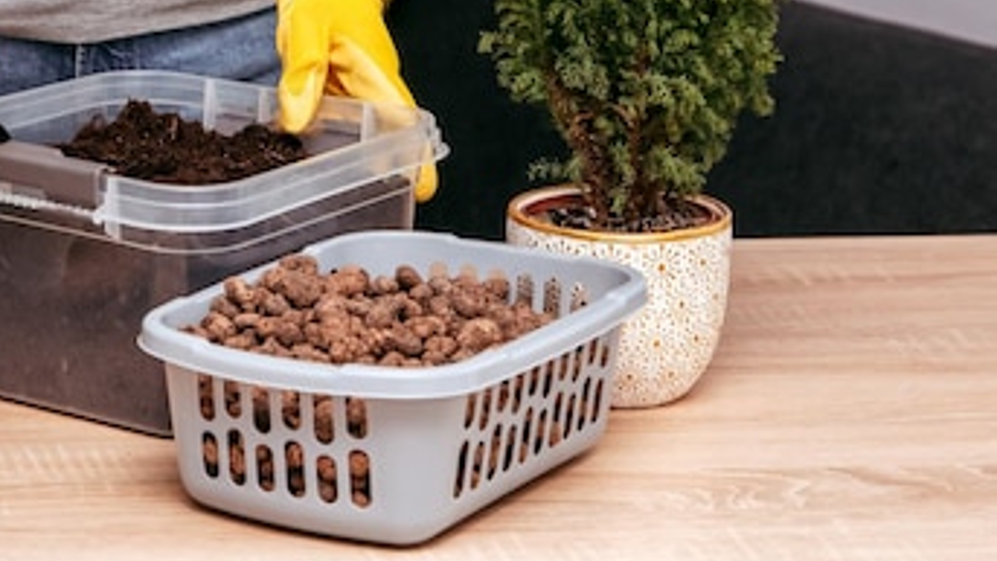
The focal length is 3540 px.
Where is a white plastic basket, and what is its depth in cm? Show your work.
Pixel: (396, 411)
Endpoints: (175, 446), (611, 353)
Apparent size = sqrt((611 - 175)^2 + (446 - 353)^2) = 446 px
Actual size: about 21.5 cm
Distance = focal length * actual size / apparent size = 3540 * 21.5 / 446 = 170.7 cm
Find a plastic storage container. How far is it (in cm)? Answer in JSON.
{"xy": [117, 236], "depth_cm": 182.9}
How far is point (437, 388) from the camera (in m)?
1.667
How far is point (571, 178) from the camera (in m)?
1.955
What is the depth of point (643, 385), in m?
1.897
